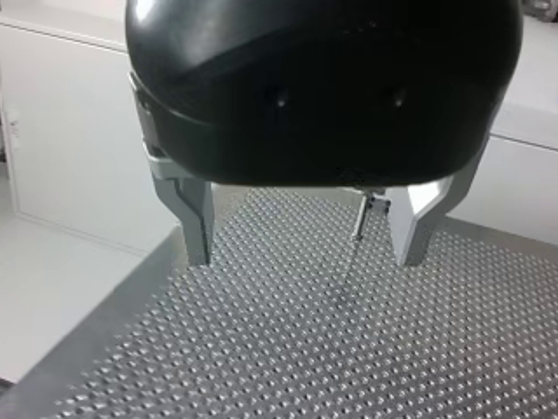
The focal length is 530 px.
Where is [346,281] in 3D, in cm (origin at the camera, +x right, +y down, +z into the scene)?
(9.2, 9.9, 72.6)

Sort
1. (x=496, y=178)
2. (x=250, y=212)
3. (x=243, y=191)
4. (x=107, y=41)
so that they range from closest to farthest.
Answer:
(x=250, y=212), (x=243, y=191), (x=496, y=178), (x=107, y=41)

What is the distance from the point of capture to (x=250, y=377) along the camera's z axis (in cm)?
54.9

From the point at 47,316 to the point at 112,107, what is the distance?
2.170 feet

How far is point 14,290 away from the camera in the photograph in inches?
64.86

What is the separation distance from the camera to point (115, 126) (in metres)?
1.641

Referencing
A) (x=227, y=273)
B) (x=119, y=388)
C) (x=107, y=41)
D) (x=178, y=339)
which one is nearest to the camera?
(x=119, y=388)

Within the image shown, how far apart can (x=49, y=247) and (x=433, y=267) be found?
1501 mm

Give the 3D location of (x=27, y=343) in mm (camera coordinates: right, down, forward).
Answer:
(-711, 377, 1473)

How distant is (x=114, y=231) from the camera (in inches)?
72.37

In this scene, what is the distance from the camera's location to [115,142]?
5.474 ft

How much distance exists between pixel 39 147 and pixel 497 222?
144.9 centimetres

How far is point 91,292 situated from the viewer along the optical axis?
1.692 meters

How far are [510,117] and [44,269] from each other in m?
1.485

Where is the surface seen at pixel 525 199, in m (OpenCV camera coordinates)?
(0.620, -0.024, 1.354)

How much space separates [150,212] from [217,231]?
3.337 ft

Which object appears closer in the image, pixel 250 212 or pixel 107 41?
pixel 250 212

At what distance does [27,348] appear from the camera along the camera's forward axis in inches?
57.51

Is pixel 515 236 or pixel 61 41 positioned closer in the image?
pixel 515 236

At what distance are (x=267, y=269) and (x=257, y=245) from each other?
0.060 metres

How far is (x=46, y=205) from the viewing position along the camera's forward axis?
6.165 ft

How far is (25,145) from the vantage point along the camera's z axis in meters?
1.797

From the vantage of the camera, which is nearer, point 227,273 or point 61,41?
point 227,273
